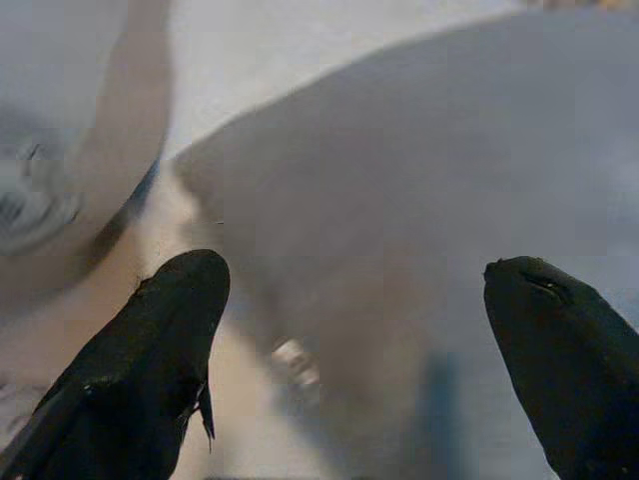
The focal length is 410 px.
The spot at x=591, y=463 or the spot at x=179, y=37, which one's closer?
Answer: spot at x=591, y=463
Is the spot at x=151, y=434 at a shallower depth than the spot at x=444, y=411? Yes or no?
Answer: yes
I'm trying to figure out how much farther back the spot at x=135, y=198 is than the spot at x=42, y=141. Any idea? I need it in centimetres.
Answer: 8.0
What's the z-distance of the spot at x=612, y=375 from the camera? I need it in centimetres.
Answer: 6.2
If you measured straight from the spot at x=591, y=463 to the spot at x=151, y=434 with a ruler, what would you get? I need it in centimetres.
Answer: 7.2
